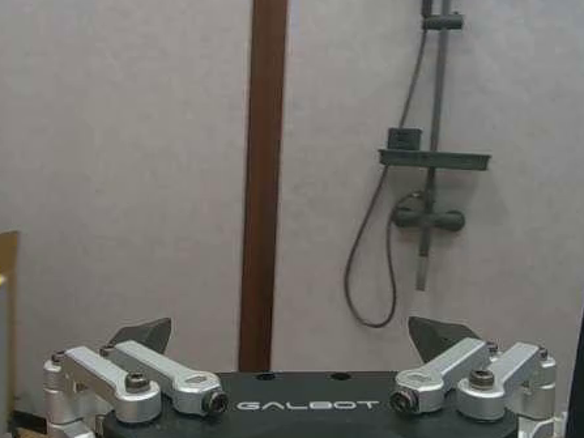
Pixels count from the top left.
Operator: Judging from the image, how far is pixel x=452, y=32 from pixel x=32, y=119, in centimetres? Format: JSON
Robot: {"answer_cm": 146}
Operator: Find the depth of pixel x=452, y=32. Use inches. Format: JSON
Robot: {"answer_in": 57}
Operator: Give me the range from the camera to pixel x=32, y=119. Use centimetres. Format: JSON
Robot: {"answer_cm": 183}
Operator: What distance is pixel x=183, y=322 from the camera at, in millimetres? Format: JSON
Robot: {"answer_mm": 1730}
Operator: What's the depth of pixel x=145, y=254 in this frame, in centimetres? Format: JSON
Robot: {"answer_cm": 175}
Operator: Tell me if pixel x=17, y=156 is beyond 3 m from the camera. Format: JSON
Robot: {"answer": false}
